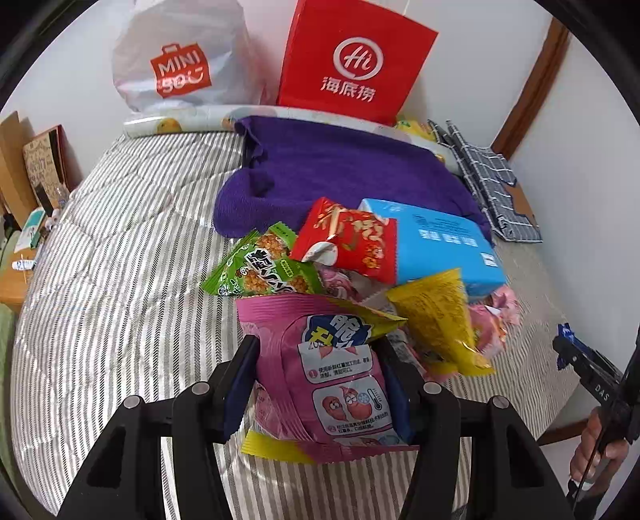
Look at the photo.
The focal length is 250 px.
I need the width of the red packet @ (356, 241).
1.6 inches
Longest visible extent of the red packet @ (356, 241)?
2.7 inches
